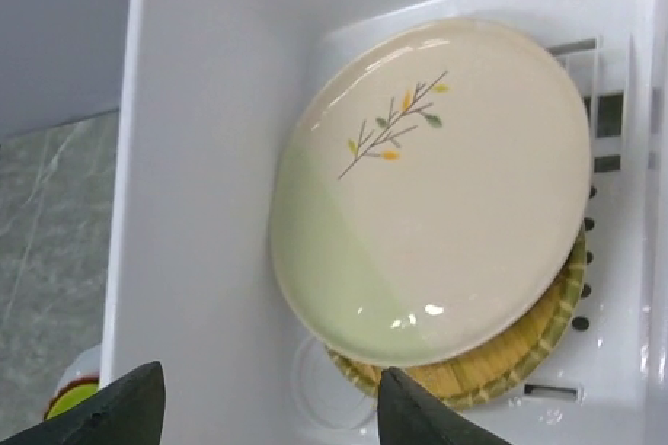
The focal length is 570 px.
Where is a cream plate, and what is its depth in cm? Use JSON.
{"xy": [430, 198], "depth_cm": 34.2}
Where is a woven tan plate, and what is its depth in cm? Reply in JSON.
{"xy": [469, 380], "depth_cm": 32.6}
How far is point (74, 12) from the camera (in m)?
0.45
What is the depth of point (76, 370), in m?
0.51
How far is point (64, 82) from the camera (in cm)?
57.0
